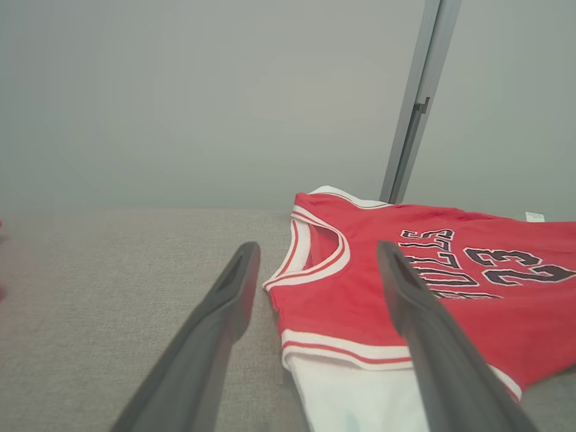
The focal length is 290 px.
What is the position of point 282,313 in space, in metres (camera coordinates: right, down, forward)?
(-0.004, 0.072, 0.216)

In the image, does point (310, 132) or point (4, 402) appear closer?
point (4, 402)

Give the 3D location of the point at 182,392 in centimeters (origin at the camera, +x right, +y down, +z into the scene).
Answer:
(-2.1, 3.5, 5.8)

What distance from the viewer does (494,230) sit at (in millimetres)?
356

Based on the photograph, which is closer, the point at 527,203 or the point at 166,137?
the point at 166,137

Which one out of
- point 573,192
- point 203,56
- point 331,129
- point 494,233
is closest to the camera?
point 494,233

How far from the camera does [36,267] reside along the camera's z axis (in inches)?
10.99

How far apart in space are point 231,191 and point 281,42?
308 mm

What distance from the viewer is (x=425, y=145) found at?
2.184 ft

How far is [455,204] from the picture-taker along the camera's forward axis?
0.741m

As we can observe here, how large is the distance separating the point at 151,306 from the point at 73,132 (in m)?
0.503

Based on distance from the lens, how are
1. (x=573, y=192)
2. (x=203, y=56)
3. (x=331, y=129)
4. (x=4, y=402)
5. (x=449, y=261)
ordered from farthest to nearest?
(x=573, y=192) → (x=331, y=129) → (x=203, y=56) → (x=449, y=261) → (x=4, y=402)

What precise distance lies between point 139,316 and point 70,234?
165 millimetres

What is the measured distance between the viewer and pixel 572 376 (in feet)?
0.604

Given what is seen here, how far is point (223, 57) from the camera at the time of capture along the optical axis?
0.546m

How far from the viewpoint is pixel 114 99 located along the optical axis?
0.563 meters

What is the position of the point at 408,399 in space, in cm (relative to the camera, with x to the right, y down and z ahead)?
(7.1, 11.0, 16.2)

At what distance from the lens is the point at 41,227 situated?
0.343 metres

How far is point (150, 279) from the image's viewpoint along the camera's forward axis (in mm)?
265

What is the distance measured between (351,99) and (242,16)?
245mm

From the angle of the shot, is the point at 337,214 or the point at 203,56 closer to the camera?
the point at 337,214

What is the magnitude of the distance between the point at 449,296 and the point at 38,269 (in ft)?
1.190

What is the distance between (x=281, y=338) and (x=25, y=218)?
0.350m
